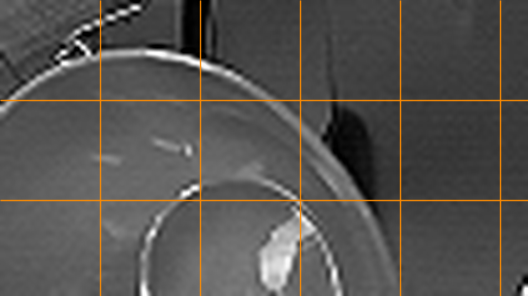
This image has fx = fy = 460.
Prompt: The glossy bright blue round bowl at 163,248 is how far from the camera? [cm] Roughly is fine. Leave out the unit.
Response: 19

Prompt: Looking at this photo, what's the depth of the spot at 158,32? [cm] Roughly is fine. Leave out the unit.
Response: 62

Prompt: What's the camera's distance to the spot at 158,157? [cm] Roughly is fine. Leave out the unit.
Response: 19

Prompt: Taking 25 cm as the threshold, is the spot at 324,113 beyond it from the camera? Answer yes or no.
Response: yes

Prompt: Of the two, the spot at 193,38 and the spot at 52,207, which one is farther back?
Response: spot at 193,38

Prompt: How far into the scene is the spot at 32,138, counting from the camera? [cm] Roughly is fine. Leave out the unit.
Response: 17

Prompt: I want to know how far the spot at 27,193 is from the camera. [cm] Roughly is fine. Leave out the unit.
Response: 18

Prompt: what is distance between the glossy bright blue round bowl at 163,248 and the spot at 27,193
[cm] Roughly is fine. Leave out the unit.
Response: 5

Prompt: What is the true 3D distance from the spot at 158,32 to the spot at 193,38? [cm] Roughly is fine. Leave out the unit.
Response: 5

